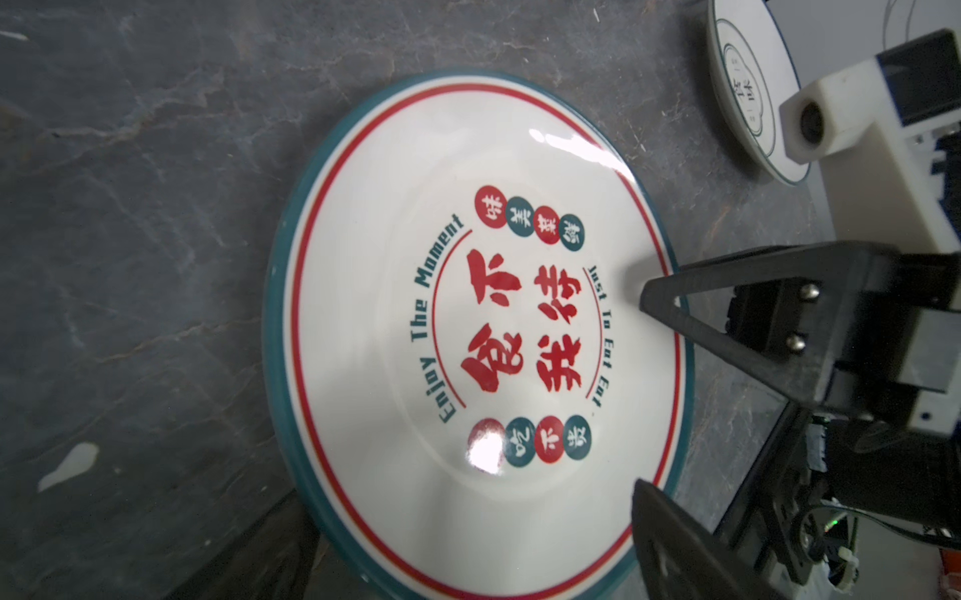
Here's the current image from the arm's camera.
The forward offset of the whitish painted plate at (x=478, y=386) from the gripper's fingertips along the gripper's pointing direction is 4.6 centimetres.
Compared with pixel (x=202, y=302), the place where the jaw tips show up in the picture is lower.
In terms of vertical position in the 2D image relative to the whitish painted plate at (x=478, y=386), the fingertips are further down.
